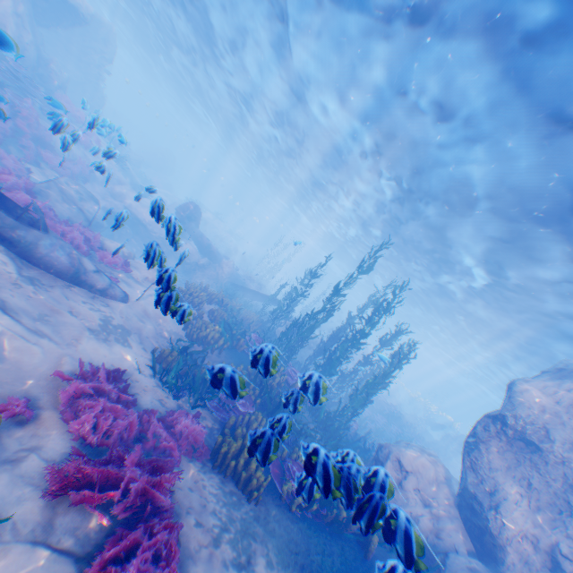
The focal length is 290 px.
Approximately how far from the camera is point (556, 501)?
8320mm

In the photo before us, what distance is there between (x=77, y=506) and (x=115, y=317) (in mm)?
5737

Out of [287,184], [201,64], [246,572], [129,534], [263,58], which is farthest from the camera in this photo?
[287,184]

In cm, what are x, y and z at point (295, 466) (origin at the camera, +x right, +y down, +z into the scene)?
(23, 432, 690)

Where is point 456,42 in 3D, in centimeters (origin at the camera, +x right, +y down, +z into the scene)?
(493, -709, 832)

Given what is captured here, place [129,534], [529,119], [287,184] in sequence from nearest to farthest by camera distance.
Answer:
[129,534]
[529,119]
[287,184]

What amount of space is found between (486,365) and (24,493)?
1615 inches

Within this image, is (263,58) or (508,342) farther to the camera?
(508,342)

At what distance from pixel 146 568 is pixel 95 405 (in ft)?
9.31

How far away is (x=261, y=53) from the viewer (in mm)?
16547

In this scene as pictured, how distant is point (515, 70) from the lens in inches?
306

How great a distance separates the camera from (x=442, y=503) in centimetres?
890

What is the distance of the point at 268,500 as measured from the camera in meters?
6.33

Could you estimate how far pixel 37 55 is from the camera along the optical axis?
55.9ft

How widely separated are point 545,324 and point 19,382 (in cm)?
2313

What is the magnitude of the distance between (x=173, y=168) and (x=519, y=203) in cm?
4920

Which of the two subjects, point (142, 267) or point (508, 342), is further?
point (508, 342)

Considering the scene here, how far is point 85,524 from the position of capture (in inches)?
149

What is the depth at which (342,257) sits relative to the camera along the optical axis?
4766 cm

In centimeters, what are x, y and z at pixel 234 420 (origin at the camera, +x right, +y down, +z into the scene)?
(-157, 402, 860)

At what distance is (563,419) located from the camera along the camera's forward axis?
916 cm

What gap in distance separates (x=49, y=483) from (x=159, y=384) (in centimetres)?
389

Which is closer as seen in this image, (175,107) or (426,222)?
(426,222)
